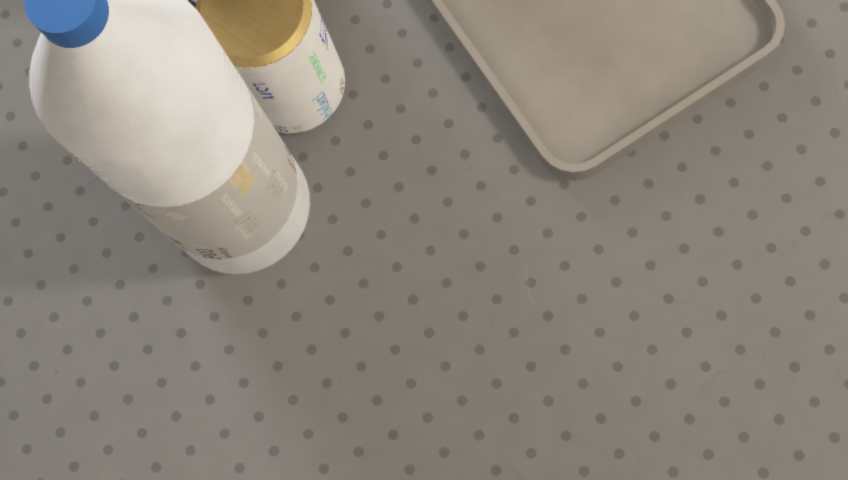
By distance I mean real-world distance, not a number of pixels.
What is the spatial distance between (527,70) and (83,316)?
1.032 ft

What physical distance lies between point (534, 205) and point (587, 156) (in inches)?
1.73

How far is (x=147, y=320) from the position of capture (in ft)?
2.756

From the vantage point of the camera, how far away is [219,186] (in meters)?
0.691

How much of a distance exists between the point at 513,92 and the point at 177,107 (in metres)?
0.293

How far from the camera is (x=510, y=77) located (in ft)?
2.791

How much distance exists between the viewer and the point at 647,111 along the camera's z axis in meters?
0.836

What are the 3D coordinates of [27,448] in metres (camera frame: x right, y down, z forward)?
(-0.240, 0.126, 0.828)

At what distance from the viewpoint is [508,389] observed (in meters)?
0.807

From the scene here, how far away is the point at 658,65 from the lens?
2.765 ft

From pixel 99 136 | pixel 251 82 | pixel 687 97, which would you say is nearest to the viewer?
pixel 99 136

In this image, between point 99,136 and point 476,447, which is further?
point 476,447

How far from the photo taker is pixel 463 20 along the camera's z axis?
0.863 meters

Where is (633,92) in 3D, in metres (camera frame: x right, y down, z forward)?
(0.129, -0.091, 0.840)

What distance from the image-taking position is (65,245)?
858 mm

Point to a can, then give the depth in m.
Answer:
(280,57), 0.745 m

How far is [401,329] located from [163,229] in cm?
15.8

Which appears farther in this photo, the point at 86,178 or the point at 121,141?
the point at 86,178
